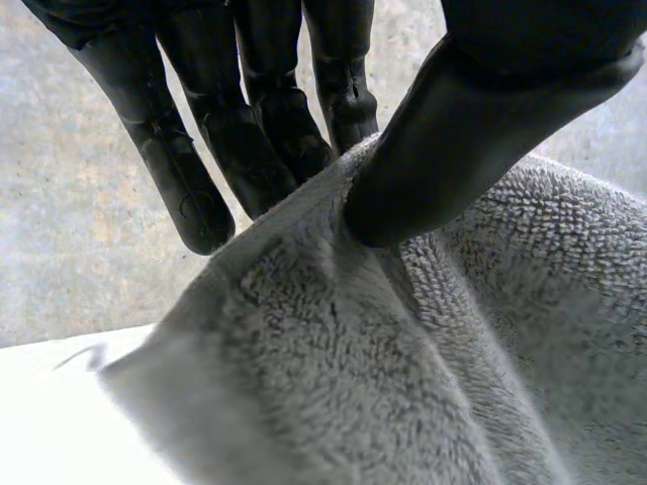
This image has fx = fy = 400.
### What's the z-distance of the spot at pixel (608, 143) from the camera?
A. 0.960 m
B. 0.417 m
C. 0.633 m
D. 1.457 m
A. 0.960 m

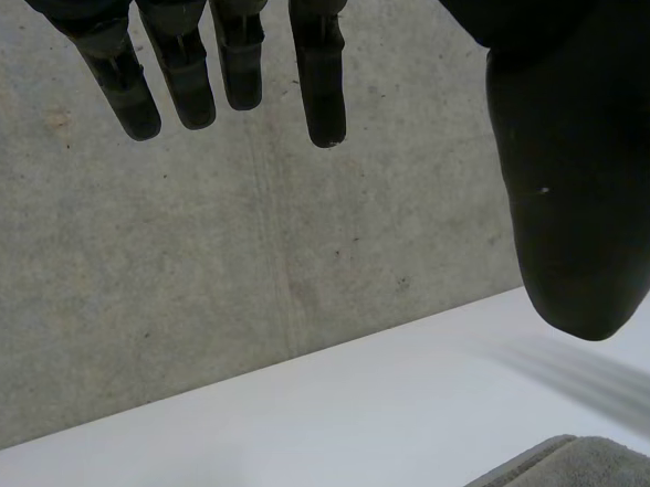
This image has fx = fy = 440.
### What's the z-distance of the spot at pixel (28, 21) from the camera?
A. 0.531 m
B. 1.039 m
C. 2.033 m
A. 0.531 m

